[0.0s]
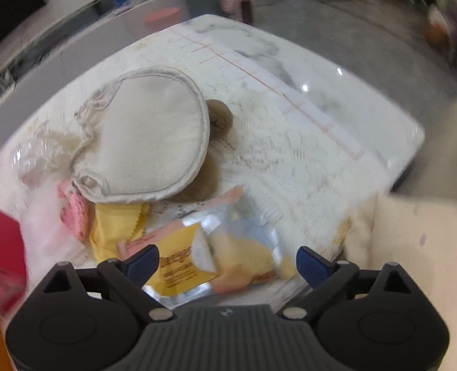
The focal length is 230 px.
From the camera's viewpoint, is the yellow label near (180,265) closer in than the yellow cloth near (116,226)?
yes
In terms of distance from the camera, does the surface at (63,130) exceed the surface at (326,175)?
yes
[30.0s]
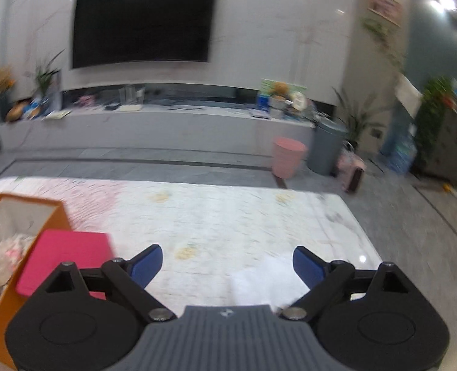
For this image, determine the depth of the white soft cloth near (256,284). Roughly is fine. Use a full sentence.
The estimated depth of the white soft cloth near (256,284) from the camera is 0.31 m.
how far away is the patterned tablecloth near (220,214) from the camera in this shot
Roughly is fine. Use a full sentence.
The patterned tablecloth near (220,214) sits 0.50 m from the camera.
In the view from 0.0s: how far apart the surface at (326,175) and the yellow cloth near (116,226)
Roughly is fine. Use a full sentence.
The actual distance between the surface at (326,175) and the yellow cloth near (116,226) is close to 0.20 m.
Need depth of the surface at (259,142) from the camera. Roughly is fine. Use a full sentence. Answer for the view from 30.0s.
Measured from the camera, the surface at (259,142) is 1.71 m away.
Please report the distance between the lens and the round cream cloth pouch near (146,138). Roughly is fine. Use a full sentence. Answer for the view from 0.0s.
Relative to the camera, the round cream cloth pouch near (146,138) sits at a depth of 0.18 m.
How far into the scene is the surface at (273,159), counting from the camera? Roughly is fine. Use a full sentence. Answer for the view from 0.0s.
Seen from the camera, the surface at (273,159) lies at a depth of 0.22 m.
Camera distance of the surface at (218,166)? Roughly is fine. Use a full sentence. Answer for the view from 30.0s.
The distance between the camera and the surface at (218,166) comes out to 1.55 m.
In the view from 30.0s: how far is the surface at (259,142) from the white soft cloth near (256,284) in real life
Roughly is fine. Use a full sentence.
The straight-line distance between the white soft cloth near (256,284) and the surface at (259,142) is 1.49 m.
